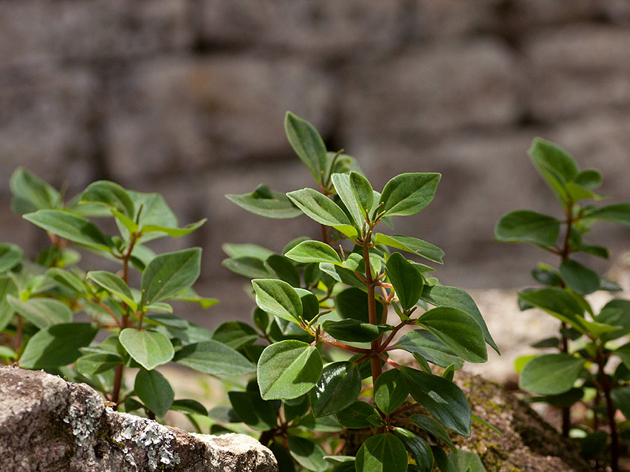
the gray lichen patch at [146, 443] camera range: 0.56 m
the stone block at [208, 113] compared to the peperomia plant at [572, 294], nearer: The peperomia plant
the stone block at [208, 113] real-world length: 0.35 m
